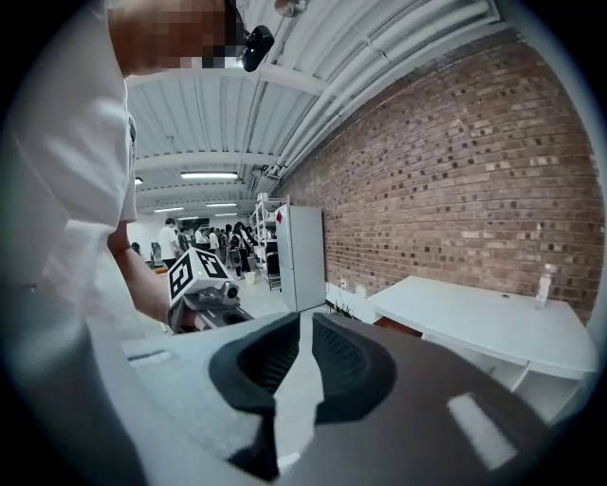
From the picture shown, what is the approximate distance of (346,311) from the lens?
1.73 m

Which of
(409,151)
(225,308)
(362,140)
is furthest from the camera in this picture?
(362,140)

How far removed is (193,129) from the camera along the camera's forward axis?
162.1cm

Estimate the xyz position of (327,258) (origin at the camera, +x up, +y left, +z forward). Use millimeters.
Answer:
(-281, -352, 2141)

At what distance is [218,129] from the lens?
5.945 feet

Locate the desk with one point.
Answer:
(485, 324)

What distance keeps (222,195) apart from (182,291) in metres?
4.97

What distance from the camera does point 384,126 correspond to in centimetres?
106.3

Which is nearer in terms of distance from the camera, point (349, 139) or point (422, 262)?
point (422, 262)

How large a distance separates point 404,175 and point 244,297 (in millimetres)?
2948

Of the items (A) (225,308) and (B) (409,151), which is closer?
(A) (225,308)

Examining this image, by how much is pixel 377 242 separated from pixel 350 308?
36.51 inches

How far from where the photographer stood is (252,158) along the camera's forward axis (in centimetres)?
277.0

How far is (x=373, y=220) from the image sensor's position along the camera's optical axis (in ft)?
4.46

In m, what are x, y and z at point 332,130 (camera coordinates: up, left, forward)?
(1.550, -0.398, 1.736)

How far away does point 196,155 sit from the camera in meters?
2.26

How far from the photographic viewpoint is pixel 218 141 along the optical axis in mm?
2143

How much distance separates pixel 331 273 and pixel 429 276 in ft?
4.37
